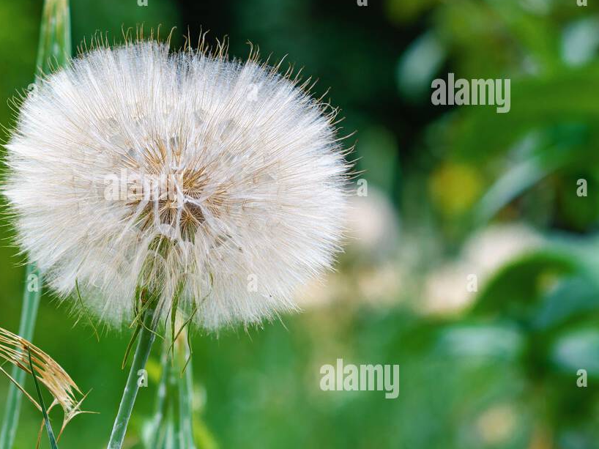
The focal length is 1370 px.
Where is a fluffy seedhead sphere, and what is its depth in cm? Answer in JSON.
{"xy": [176, 184], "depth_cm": 37.8}
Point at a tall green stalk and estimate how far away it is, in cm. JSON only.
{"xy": [33, 276], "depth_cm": 40.9}
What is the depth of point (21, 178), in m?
0.39
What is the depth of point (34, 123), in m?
0.39
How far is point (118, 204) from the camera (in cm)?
37.8
